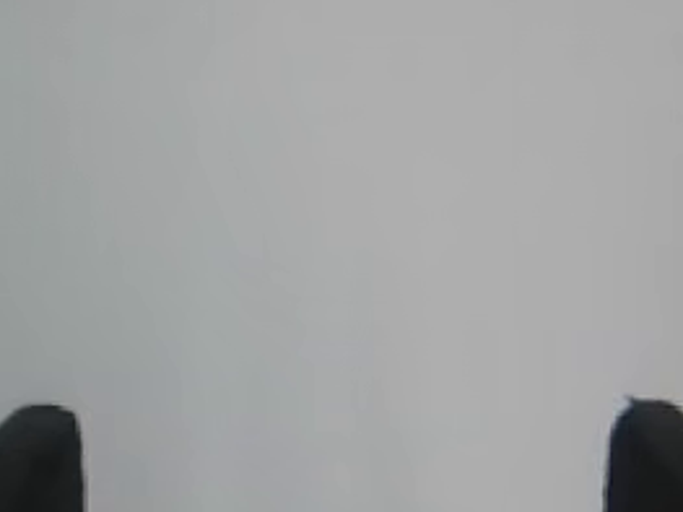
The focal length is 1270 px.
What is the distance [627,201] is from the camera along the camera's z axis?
43.2 centimetres

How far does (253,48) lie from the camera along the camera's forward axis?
1.550 feet

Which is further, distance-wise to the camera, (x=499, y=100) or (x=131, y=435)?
(x=499, y=100)

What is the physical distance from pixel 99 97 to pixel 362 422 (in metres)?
0.159

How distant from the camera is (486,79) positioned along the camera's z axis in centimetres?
46.3

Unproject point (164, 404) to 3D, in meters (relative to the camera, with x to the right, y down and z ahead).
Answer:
(-0.054, 0.045, 0.391)

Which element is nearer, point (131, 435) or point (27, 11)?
point (131, 435)

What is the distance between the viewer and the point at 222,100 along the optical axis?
458 mm

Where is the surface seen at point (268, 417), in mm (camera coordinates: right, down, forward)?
(-22, 48, 389)

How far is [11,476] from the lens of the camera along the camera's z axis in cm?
10.4

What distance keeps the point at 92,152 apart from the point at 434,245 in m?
0.125

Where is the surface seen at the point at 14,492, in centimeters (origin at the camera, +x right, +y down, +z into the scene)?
(-2.6, 1.8, 10.2)

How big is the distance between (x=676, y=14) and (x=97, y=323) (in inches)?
9.62

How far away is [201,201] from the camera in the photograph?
433 millimetres

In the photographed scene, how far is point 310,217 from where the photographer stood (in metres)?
0.429

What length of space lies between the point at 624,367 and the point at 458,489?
6.6 cm

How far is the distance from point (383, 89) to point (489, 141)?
1.74 inches

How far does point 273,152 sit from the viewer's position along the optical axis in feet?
1.459

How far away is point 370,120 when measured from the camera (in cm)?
45.2

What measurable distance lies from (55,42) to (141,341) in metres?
0.135
